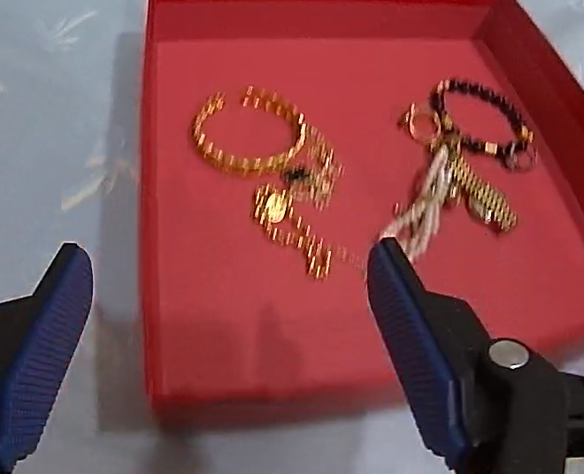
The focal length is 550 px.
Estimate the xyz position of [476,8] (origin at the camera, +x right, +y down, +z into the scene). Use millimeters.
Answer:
(132, -151, 339)

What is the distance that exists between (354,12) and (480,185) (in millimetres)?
138

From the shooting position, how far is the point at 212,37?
1.056 ft

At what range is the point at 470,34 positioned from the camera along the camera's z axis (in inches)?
14.04

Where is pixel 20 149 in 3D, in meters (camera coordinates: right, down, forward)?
(-0.142, -0.041, 0.259)

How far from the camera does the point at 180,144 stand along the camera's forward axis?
275mm

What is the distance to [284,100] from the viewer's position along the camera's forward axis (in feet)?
0.996

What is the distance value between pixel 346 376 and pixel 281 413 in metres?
0.044

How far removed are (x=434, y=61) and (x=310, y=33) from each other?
8.7 cm

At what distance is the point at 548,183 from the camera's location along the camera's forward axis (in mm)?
297

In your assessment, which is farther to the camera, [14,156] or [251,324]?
[14,156]

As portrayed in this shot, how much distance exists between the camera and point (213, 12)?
0.307 meters

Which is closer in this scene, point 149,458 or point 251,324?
point 149,458

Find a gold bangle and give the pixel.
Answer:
(249,129)

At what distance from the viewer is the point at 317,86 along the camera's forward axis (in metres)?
0.314

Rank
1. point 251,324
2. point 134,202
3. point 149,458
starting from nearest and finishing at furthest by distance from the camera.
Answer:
point 149,458, point 251,324, point 134,202

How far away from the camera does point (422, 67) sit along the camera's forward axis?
338 mm

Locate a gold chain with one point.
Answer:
(297, 231)

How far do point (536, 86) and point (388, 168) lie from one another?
12.2cm
